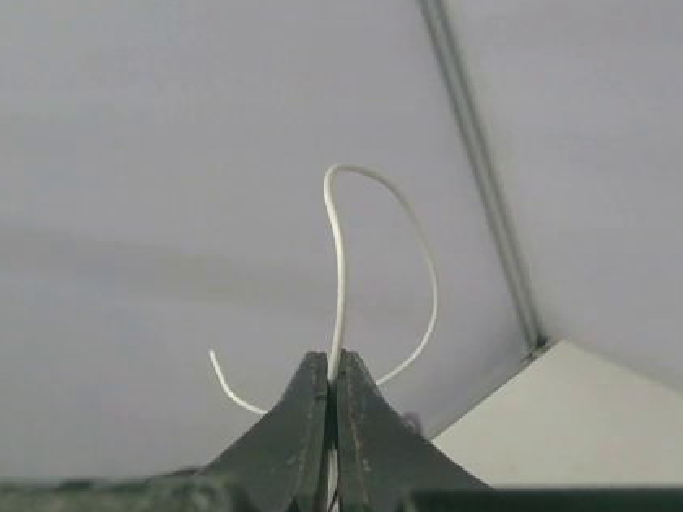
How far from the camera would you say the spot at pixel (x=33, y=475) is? Roughly 0.806 m from the viewpoint.
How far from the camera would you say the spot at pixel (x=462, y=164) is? Roughly 1.003 m from the viewpoint.
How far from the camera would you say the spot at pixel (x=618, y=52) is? Roughly 0.706 m from the viewpoint.
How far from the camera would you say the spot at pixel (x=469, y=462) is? Roughly 0.946 m from the viewpoint.
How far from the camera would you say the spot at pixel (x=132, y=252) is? Roughly 0.799 m from the viewpoint.
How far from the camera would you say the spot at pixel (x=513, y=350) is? Roughly 1.156 m from the viewpoint.
